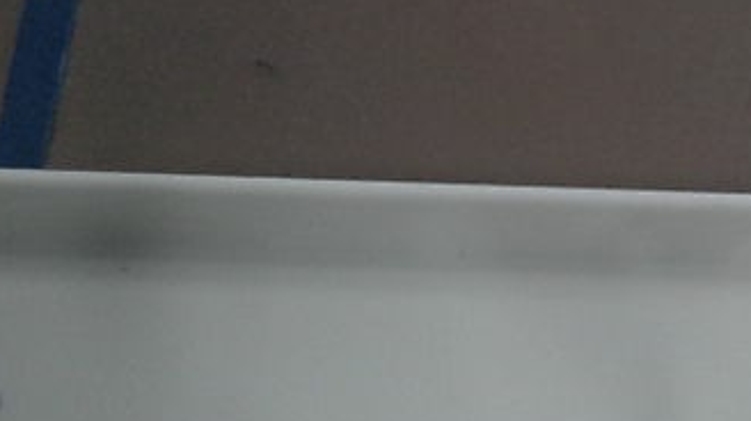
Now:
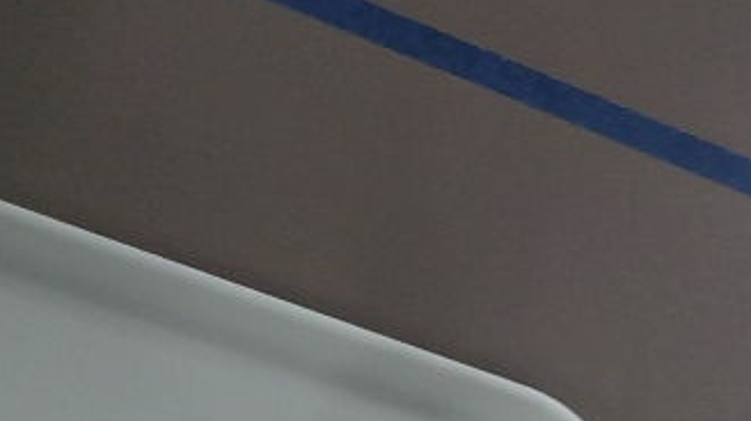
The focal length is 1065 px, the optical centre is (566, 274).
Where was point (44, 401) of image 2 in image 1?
[487, 406]
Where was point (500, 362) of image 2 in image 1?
out of view
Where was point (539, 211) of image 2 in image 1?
out of view
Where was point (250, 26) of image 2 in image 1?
out of view
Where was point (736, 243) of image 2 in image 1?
out of view
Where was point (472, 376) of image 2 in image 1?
out of view
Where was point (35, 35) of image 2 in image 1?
out of view
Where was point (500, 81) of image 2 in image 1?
out of view
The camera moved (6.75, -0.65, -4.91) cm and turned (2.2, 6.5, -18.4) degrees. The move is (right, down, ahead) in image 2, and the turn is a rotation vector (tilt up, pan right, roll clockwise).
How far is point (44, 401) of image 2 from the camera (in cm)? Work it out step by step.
Match in image 1: (487, 406)
Lens distortion: small
With the camera's turn undone = (487, 406) rotated by (-2.2, -6.5, 18.4) degrees = (320, 398)
Disparity in x = 320 - 44 = 276 px
Pixels from centre = 320 - 566 = -246 px
Depth = (focal length * move right - pixels from centre * move ahead) / disparity = (1065 * 6.75 - (-246) * (-4.91)) / 276 = (7188.75 - 1207.86) / 276 = 5980.89 / 276 = 21.7 cm
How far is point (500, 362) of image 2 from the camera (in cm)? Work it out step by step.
Match in image 1: out of view, so can't triangulate
Depth ~ 24.5 cm
